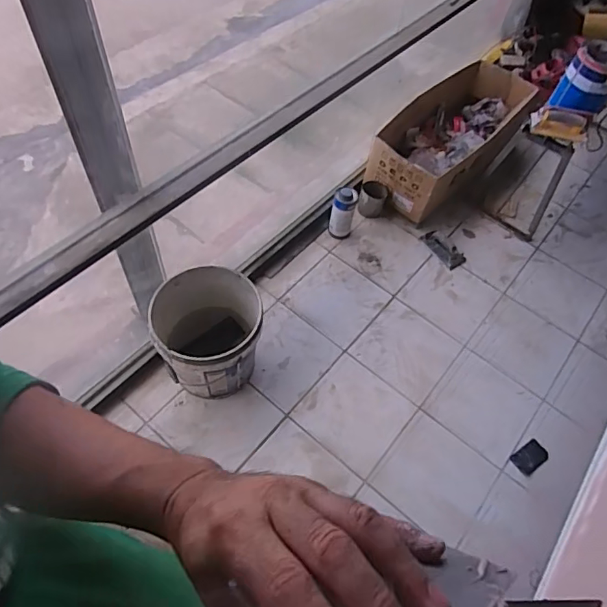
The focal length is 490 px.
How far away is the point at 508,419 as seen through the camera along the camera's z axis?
1626mm

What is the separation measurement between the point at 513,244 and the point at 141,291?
149.1 cm

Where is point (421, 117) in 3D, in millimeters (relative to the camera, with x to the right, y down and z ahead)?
(519, -817, 2153)

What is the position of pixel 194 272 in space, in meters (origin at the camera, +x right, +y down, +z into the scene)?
(-0.322, -0.091, 1.457)

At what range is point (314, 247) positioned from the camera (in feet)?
6.373

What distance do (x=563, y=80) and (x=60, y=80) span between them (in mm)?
1608

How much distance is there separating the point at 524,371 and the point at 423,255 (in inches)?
22.81

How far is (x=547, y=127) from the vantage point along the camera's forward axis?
1.700 m

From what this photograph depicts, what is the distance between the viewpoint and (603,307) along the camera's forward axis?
193.5 centimetres

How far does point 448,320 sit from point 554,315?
1.404 ft

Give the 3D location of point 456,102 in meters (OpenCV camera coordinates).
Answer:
(0.716, -0.936, 2.292)

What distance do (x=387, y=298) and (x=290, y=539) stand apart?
166.0 cm

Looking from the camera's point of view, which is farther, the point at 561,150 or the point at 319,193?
the point at 319,193

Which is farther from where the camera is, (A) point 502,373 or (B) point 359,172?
(B) point 359,172

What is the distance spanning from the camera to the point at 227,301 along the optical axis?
1.552m

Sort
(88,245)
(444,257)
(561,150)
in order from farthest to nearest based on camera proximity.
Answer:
(444,257) → (561,150) → (88,245)

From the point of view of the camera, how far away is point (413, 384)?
1.659 metres

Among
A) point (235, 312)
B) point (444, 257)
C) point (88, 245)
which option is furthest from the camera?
point (444, 257)

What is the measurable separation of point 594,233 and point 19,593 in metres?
2.401

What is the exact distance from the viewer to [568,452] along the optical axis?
1555mm

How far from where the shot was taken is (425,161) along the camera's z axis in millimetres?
2200

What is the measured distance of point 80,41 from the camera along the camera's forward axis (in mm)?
880

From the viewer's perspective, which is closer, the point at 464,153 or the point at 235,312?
the point at 235,312
